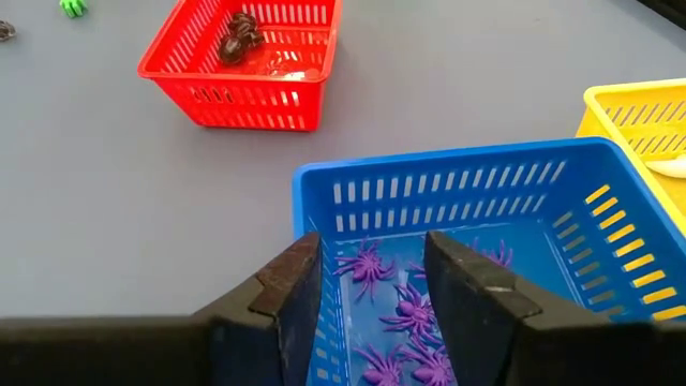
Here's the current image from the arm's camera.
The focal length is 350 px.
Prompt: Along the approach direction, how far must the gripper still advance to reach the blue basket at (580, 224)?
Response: Roughly 6.6 centimeters

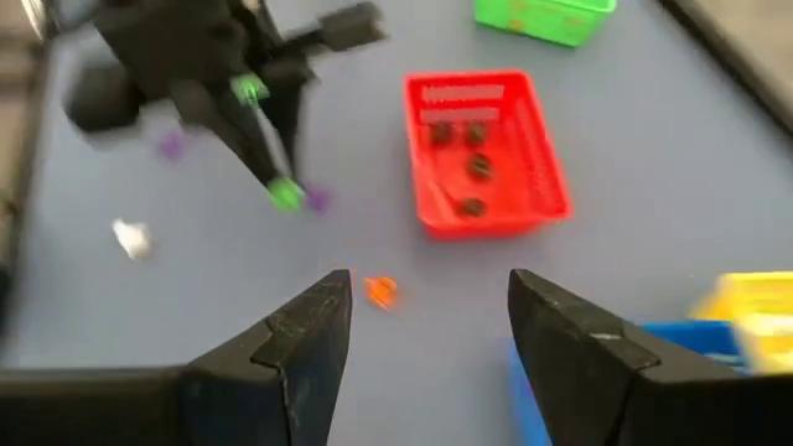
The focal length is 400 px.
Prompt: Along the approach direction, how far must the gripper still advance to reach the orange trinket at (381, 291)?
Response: Roughly 18.6 centimeters

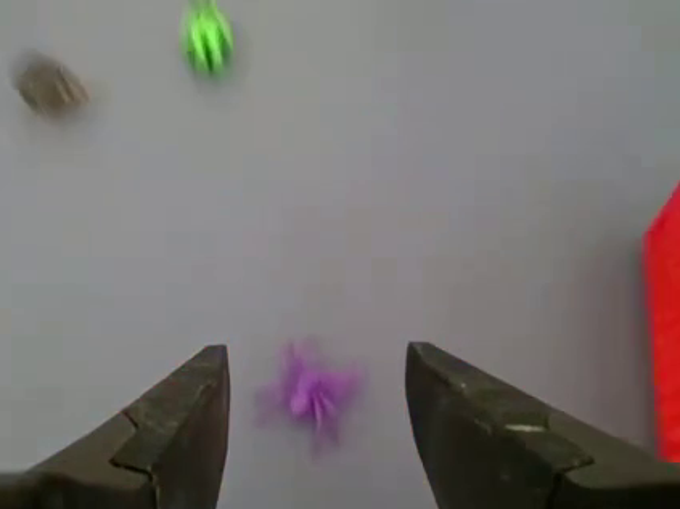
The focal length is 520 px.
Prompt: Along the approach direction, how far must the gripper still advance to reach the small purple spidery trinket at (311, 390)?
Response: Roughly 4.4 centimeters

